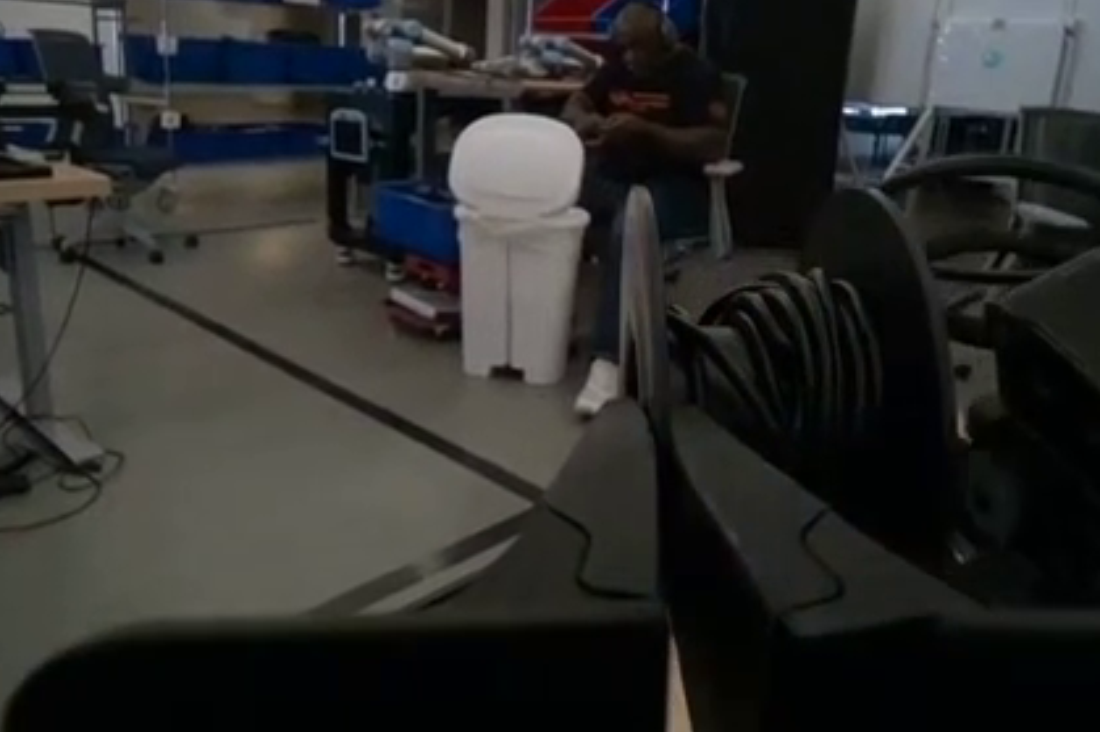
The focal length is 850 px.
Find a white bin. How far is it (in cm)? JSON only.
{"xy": [518, 253], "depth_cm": 281.3}
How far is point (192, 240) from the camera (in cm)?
446.9
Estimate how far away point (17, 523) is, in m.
1.920
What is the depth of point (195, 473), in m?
2.204
